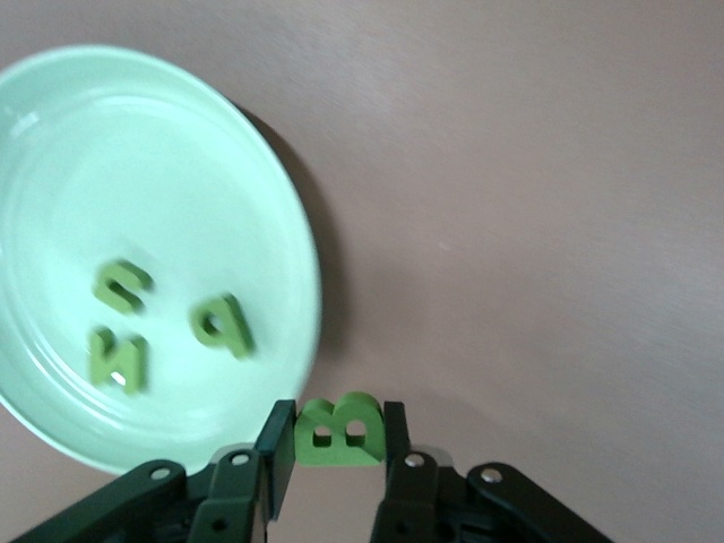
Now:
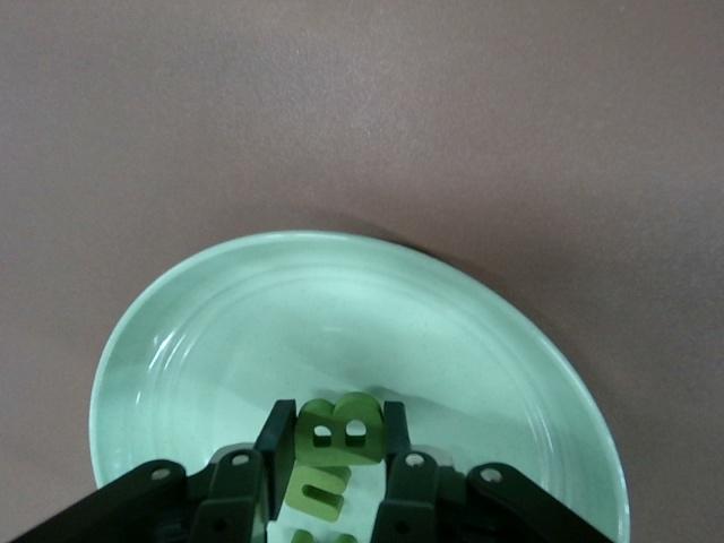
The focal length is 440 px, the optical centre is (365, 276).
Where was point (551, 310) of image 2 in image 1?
[317, 175]
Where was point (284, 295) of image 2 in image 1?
[125, 120]
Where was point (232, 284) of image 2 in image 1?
[84, 98]
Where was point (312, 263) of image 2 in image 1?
[147, 93]
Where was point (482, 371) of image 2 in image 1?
[258, 211]
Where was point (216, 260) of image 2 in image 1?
[66, 65]
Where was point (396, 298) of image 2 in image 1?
[206, 138]
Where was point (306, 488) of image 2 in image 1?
[110, 284]
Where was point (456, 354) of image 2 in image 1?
[242, 193]
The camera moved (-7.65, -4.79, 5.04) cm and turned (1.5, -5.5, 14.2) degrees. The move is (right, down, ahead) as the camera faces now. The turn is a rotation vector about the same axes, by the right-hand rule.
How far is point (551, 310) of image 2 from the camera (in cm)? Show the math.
Match in image 1: (317, 175)
Lens distortion: small
Corrected for the turn = (317, 175) rotated by (-1.5, 5.5, -14.2) degrees = (338, 197)
Disparity in x = 338 - 551 = -213 px
Pixels from centre = 338 - 365 = -27 px
Depth = (focal length * move right - pixels from centre * move ahead) / disparity = (440 * (-7.65) - (-27) * 5.04) / (-213) = (-3366 - (-136.08)) / (-213) = -3229.92 / (-213) = 15.2 cm
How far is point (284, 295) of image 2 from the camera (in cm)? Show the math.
Match in image 1: (125, 120)
Lens distortion: small
Corrected for the turn = (125, 120) rotated by (-1.5, 5.5, -14.2) degrees = (151, 195)
Disparity in x = 151 - 284 = -133 px
Pixels from centre = 151 - 365 = -214 px
Depth = (focal length * move right - pixels from centre * move ahead) / disparity = (440 * (-7.65) - (-214) * 5.04) / (-133) = (-3366 - (-1078.56)) / (-133) = -2287.44 / (-133) = 17.2 cm
